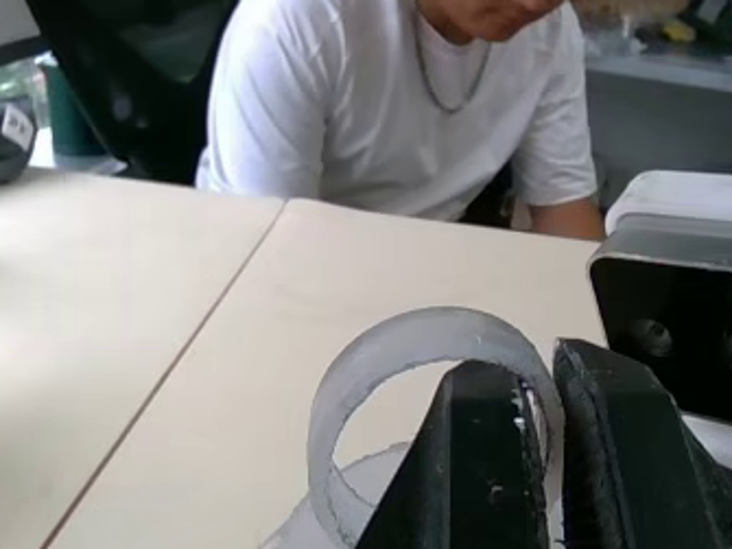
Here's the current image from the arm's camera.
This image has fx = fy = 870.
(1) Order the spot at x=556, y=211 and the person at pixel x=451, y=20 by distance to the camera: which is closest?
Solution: the person at pixel x=451, y=20
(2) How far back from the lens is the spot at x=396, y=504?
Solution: 7.3cm
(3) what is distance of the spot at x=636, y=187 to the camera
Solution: 17.0cm
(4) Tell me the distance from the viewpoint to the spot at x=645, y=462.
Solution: 7.0cm
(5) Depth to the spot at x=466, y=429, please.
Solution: 7.6cm
